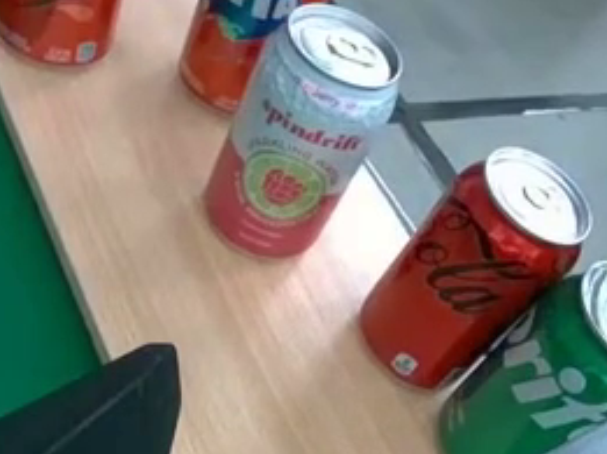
- Any idea how wide the red cola can at [491, 250] is?
- Roughly 5.8 centimeters
- Estimate the distance that separates the green can at [594, 352] and the red cola can at [491, 250].
- Roughly 6.0 centimeters
- Can you estimate how long the red cola can at [491, 250] is?
- Roughly 12.8 centimeters
